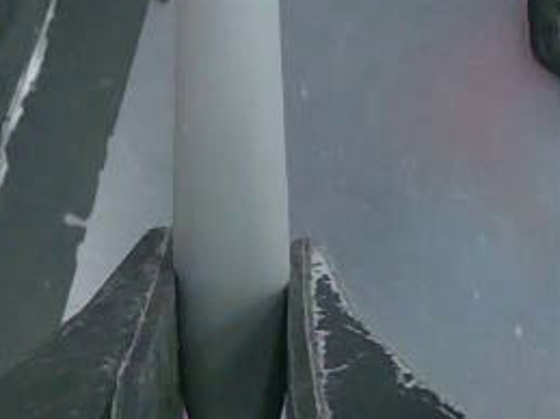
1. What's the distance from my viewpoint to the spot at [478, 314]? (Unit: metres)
0.605 m
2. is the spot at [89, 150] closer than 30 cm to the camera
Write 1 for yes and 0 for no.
0
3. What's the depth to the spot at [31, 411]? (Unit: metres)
0.081 m
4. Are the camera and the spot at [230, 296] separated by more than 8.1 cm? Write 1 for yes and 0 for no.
1
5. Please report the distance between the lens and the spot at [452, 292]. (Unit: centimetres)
59.6 cm
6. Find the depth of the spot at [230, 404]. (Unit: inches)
4.6 in
